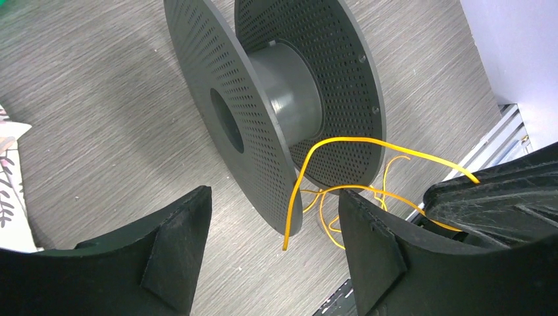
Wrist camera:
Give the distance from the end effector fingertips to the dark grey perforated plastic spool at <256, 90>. I estimate 0.054 metres.
